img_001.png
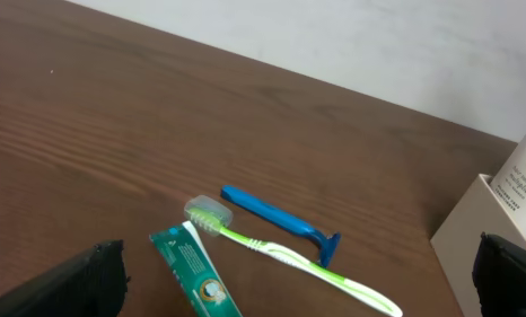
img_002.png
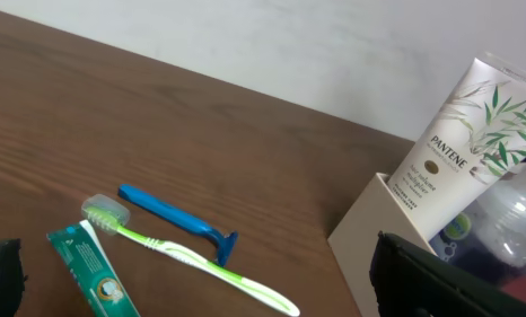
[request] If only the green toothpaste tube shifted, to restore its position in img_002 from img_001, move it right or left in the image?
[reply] Left.
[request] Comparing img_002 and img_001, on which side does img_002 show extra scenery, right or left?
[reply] Right.
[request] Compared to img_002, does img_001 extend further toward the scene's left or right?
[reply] Left.
